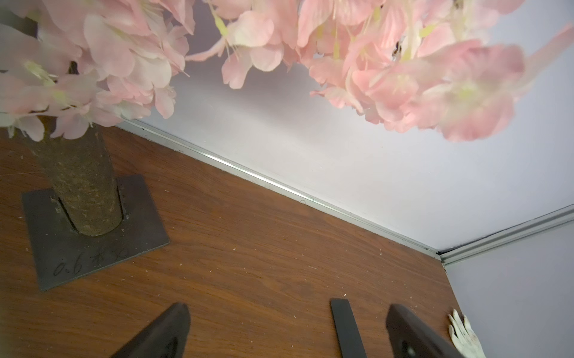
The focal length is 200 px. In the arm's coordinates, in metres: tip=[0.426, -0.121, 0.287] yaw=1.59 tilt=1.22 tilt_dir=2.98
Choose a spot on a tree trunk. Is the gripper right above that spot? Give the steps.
Tree trunk: at (74, 162)
Where the gripper would land: (200, 348)
Error right in the image ≈ -0.166 m
Error up in the image ≈ 0.114 m
Image right, in the arm's axes = (cos(yaw), sin(yaw)) = (cos(1.59), sin(1.59)) = (-0.019, 1.000)
Image up, in the arm's axes = (-sin(yaw), cos(yaw)) = (-1.000, -0.019)
Move = error right * image right + error up * image up = -0.166 * (-0.019, 1.000) + 0.114 * (-1.000, -0.019) = (-0.111, -0.168) m
Target = tip + move = (0.426, -0.121) + (-0.111, -0.168) = (0.315, -0.289) m
Distance to move = sqrt((-0.111)^2 + (-0.168)^2) = 0.201 m
Lined up (within 0.02 m)? 0.201 >= 0.02, so no
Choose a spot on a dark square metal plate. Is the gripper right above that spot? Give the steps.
Dark square metal plate: at (70, 255)
Where the gripper would land: (200, 348)
Error right in the image ≈ -0.191 m
Error up in the image ≈ 0.089 m
Image right, in the arm's axes = (cos(yaw), sin(yaw)) = (cos(1.59), sin(1.59)) = (-0.019, 1.000)
Image up, in the arm's axes = (-sin(yaw), cos(yaw)) = (-1.000, -0.019)
Move = error right * image right + error up * image up = -0.191 * (-0.019, 1.000) + 0.089 * (-1.000, -0.019) = (-0.085, -0.193) m
Target = tip + move = (0.426, -0.121) + (-0.085, -0.193) = (0.341, -0.314) m
Distance to move = sqrt((-0.085)^2 + (-0.193)^2) = 0.211 m
Lined up (within 0.02 m)? 0.211 >= 0.02, so no
